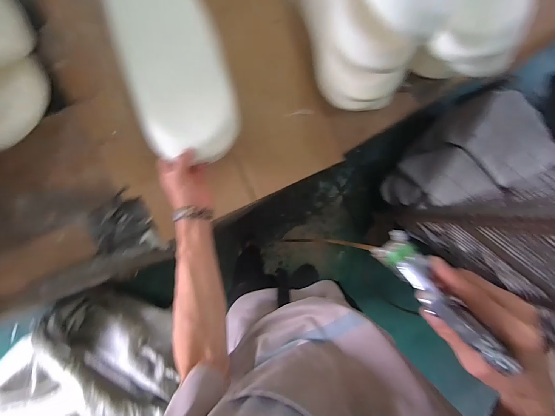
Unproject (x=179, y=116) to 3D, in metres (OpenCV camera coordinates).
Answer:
(-0.186, -0.174, 0.559)

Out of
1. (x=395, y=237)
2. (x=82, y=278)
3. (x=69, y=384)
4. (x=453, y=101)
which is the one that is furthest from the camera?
(x=453, y=101)

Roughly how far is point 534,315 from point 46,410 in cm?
167.9

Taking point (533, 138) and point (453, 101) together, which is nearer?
point (533, 138)

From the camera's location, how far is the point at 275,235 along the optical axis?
4.907 ft

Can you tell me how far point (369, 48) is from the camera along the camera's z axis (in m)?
0.487

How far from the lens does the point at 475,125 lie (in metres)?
1.209

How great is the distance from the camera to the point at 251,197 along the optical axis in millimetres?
724

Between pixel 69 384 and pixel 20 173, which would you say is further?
pixel 69 384

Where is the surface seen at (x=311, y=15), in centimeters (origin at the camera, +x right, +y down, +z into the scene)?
(7.0, -39.1, 60.1)

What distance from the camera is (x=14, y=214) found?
0.647m

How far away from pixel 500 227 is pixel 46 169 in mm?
1095

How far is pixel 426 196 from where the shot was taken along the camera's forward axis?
117.8 centimetres

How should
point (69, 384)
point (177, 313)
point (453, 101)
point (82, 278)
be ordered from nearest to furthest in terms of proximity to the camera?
1. point (177, 313)
2. point (82, 278)
3. point (69, 384)
4. point (453, 101)

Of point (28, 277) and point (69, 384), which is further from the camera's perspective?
point (69, 384)

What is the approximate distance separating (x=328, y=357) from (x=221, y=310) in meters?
0.177

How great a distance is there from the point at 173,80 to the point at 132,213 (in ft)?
1.065

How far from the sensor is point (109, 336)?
4.225 ft

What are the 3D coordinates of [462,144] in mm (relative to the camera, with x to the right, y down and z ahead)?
(754, -261, 1209)

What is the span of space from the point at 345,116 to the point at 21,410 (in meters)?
1.663

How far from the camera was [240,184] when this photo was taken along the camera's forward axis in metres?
0.711

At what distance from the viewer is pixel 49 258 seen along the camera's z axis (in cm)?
68.2

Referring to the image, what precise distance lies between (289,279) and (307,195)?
43.8cm
